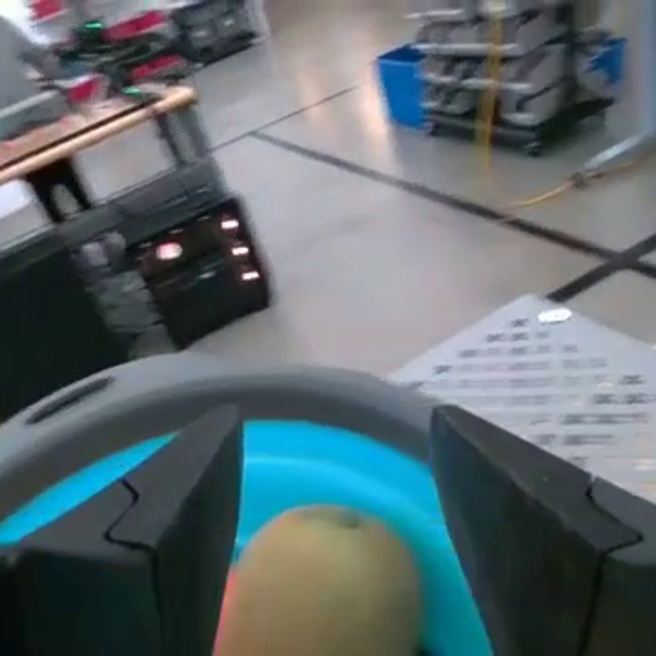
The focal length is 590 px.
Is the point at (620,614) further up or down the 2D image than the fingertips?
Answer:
down
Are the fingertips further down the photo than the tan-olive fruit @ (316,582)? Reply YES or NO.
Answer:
NO
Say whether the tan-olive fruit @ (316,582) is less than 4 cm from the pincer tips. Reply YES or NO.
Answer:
NO
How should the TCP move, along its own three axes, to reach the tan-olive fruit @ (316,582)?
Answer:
left 0.3 cm, down 4.9 cm and forward 1.6 cm
